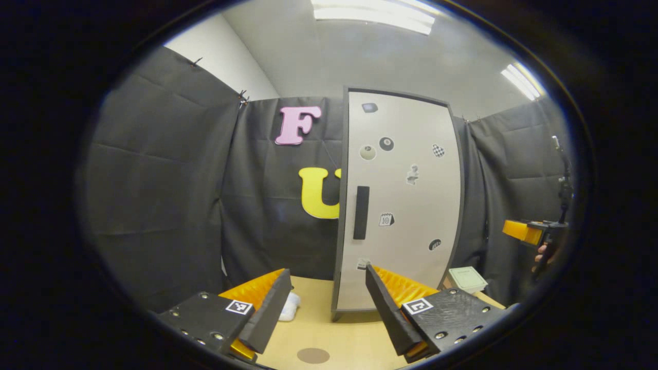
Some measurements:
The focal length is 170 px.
Pixel (345, 263) lies at roughly 0.40 m from the camera.
From the lens, pixel (342, 252) is about 0.40 m away.
The photo places pixel (438, 154) at a depth of 0.40 m.
distance from pixel (364, 236) to pixel (452, 126) is roughly 0.50 m
The segment joining pixel (345, 263) and pixel (280, 84) has a length of 3.37 m.
